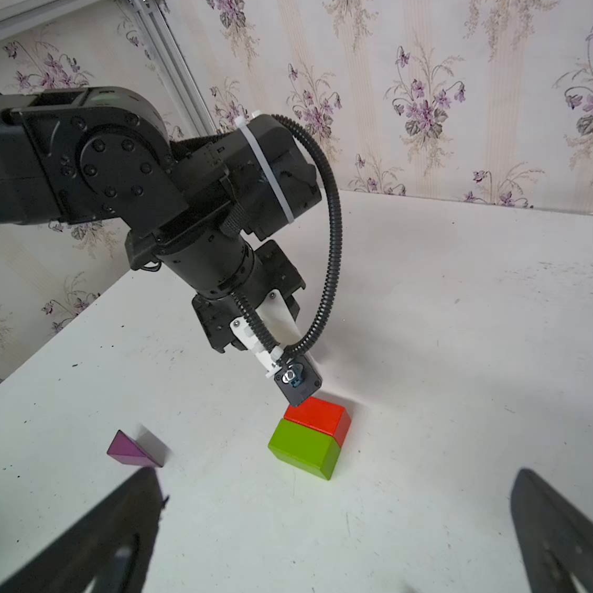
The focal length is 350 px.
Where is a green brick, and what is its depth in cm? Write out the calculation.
Position in the image: (300, 445)
Edge pixels: (273, 434), (336, 461)
Apparent size = √((336 − 273)² + (461 − 434)²) = 69 px
True size ≈ 6.6 cm
Depth = focal length × true size ÷ apparent size = 350 × 6.6 ÷ 69 = 33.5 cm
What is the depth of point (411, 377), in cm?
38.4
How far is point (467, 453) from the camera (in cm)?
31.9
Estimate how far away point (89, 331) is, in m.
0.611
